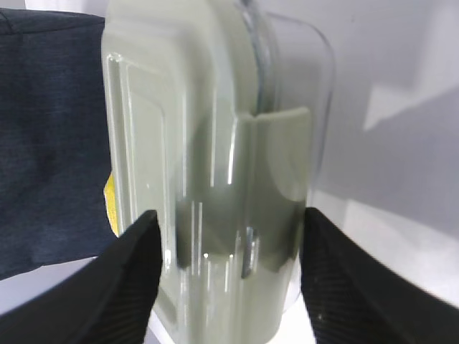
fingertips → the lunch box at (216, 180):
2.9 cm
